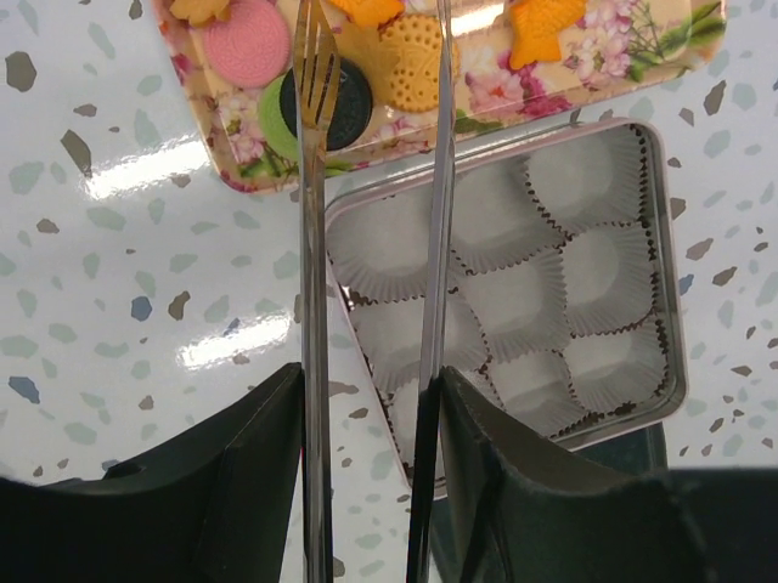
To reach the tin at (661, 243), the cookies at (413, 61) would have to move horizontally in the image, toward the right.
The vertical direction in the picture that takes the floral tray at (608, 55) to the tin at (661, 243) is down.
The vertical direction in the picture that takes the cookies at (413, 61) to the tin at (661, 243) is down.
In the image, the sideways direction toward the floral tray at (608, 55) for the gripper is right.
